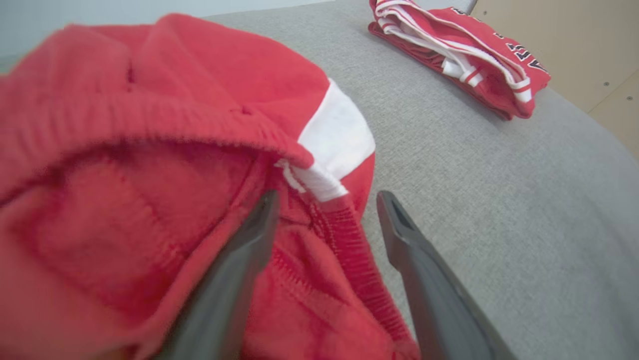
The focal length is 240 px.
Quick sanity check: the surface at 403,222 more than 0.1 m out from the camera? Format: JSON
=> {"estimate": false}
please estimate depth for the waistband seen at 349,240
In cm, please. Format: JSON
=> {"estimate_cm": 10.7}
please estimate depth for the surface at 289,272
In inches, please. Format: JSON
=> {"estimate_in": 3.9}
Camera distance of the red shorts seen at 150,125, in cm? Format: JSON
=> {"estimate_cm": 6.6}
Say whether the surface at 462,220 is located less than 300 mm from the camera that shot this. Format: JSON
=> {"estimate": true}
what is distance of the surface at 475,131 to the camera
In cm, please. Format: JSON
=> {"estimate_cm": 19.5}
